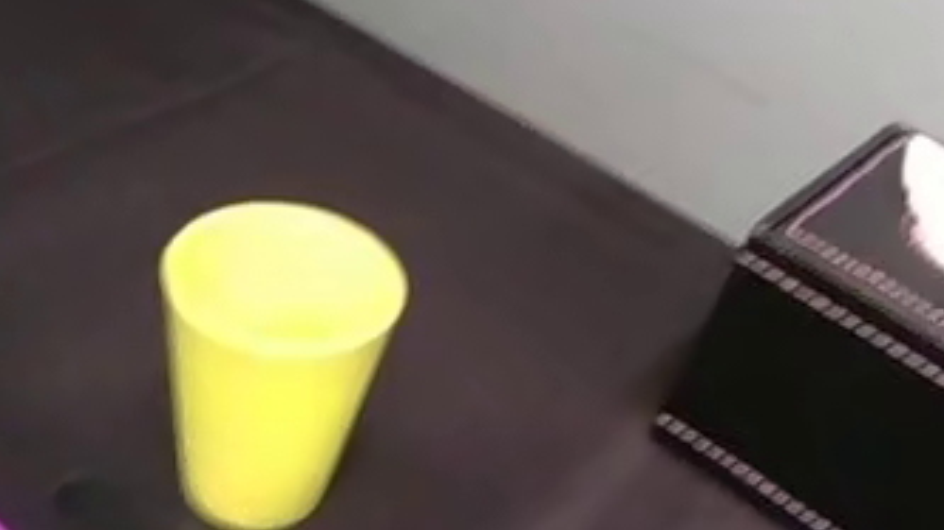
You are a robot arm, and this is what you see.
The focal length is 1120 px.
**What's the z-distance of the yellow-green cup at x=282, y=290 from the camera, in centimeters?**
From the viewpoint of this photo, the yellow-green cup at x=282, y=290 is 33.2 cm away.

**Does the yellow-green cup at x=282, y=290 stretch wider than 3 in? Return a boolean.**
False

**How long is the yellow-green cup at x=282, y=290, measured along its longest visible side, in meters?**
Along its longest axis, the yellow-green cup at x=282, y=290 measures 0.095 m.

